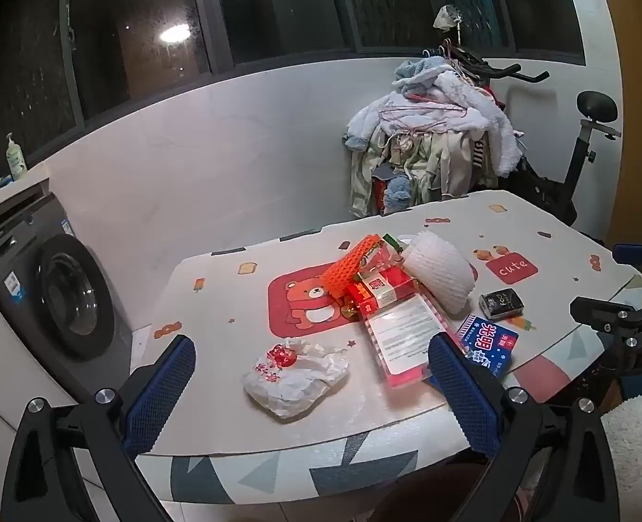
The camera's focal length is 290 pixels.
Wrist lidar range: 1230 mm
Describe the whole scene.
A table with a cream, bear-print cover holds a crumpled white wrapper, a red and clear package, an orange item, a white bundle and a few other small things. Behind it, a big pile of clothes hangs by an exercise bike, and a dark front-loading washing machine stands on the left. Dark windows run along the top of the curved white wall.
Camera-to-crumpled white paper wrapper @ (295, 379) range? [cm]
33.2 cm
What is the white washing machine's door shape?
It's round, but the machine is dark grey.
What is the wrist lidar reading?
1230 mm
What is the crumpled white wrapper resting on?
The table with the bear-print cover
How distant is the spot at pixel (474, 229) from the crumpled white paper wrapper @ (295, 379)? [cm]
51.2 cm
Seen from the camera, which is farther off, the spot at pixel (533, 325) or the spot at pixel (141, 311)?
the spot at pixel (141, 311)
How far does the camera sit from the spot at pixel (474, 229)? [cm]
59.4 cm
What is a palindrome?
A palindrome is a word or phrase that reads the same forwards and backwards, such as "level".
